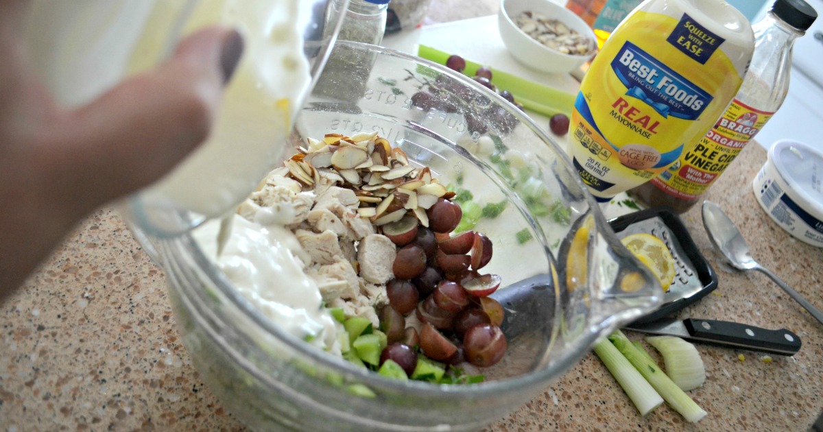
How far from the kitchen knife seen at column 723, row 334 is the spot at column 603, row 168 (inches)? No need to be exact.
7in.
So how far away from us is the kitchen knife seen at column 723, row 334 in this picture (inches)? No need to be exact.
24in.
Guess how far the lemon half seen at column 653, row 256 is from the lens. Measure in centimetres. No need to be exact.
63cm.
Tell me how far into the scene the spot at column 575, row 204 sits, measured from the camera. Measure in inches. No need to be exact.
20in.
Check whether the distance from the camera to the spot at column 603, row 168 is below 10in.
No.
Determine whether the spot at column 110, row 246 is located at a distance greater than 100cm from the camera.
No.
